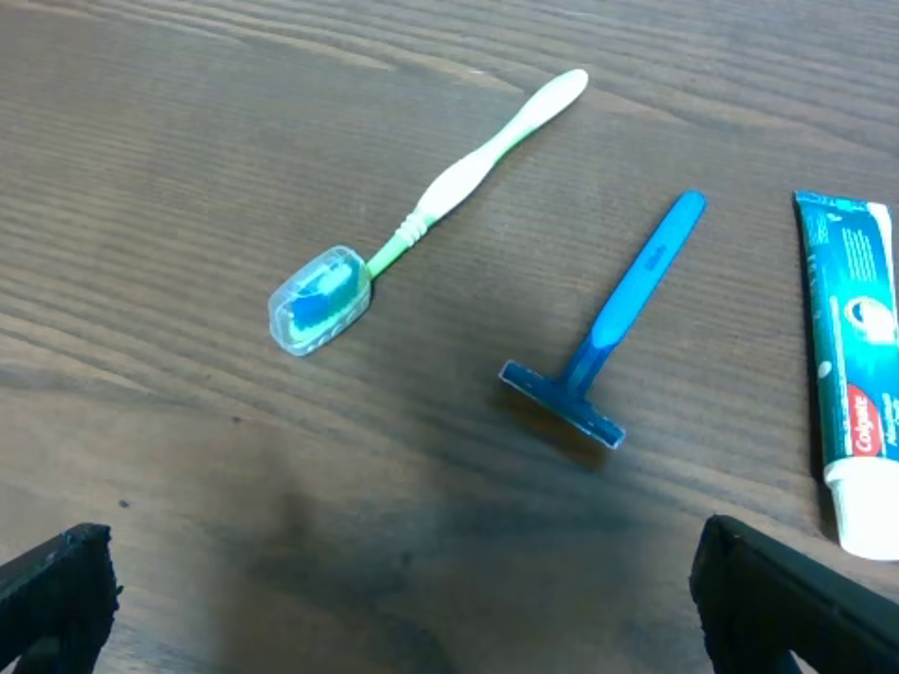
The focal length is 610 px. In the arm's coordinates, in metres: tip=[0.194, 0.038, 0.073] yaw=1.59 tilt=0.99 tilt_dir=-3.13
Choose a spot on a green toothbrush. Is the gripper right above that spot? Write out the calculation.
Green toothbrush: pixel (319, 302)
Where the gripper would land: (381, 617)
Gap right in the image ~ -0.022 m
Gap up in the image ~ 0.090 m
Image right, in the arm's axes = (cos(yaw), sin(yaw)) = (cos(1.59), sin(1.59)) = (-0.019, 1.000)
Image up, in the arm's axes = (-sin(yaw), cos(yaw)) = (-1.000, -0.019)
Move = gap right * image right + gap up * image up = -0.022 * (-0.019, 1.000) + 0.090 * (-1.000, -0.019) = (-0.090, -0.024) m
Goal = tip + move = (0.194, 0.038) + (-0.090, -0.024) = (0.104, 0.014) m
Distance to move = sqrt((-0.090)**2 + (-0.024)**2) = 0.093 m
Lined up (within 0.02 m)? 0.093 >= 0.02, so no
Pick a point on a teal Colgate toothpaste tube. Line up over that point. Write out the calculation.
Teal Colgate toothpaste tube: pixel (871, 478)
Where the gripper would land: (381, 617)
Gap right in the image ~ 0.138 m
Gap up in the image ~ 0.035 m
Image right, in the arm's axes = (cos(yaw), sin(yaw)) = (cos(1.59), sin(1.59)) = (-0.019, 1.000)
Image up, in the arm's axes = (-sin(yaw), cos(yaw)) = (-1.000, -0.019)
Move = gap right * image right + gap up * image up = 0.138 * (-0.019, 1.000) + 0.035 * (-1.000, -0.019) = (-0.038, 0.137) m
Goal = tip + move = (0.194, 0.038) + (-0.038, 0.137) = (0.156, 0.175) m
Distance to move = sqrt((-0.038)**2 + 0.137**2) = 0.142 m
Lined up already (within 0.02 m)? 0.142 >= 0.02, so no
